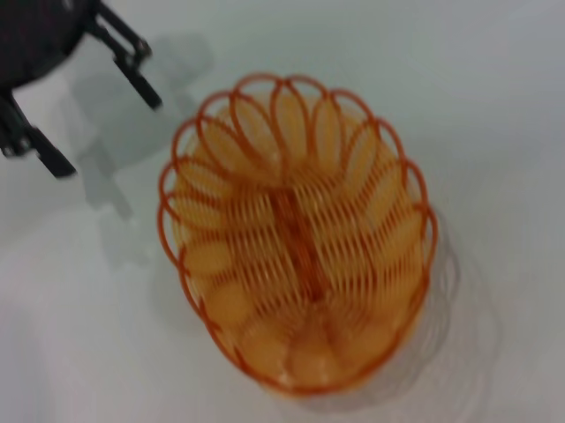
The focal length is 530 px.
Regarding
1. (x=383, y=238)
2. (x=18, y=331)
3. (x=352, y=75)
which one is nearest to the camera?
(x=383, y=238)

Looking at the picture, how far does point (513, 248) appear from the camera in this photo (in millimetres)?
316

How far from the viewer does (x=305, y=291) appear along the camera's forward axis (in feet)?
0.95

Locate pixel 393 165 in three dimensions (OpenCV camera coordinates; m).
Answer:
(0.056, -0.026, 0.287)

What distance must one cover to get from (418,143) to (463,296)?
0.366ft

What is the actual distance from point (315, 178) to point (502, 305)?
127 mm

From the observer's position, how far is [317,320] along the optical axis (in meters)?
0.28

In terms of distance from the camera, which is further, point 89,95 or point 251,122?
point 89,95

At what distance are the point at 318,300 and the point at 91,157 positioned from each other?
0.698 feet

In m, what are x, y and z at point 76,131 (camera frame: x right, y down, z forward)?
(-0.161, -0.062, 0.409)

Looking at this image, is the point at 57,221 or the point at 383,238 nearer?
the point at 383,238

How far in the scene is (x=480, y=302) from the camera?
0.30 m

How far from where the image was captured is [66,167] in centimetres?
33.2

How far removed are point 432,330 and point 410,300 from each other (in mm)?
43

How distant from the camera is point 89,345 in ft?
1.05

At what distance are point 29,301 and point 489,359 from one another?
0.28 metres

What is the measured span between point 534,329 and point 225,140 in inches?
8.08

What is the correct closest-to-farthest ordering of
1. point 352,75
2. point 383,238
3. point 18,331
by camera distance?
point 383,238
point 18,331
point 352,75

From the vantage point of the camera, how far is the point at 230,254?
0.30 metres

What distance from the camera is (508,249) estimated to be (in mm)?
316

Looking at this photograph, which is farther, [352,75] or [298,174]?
[352,75]

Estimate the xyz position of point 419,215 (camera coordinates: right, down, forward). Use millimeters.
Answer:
(67, 1, 273)

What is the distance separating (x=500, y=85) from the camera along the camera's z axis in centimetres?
37.7
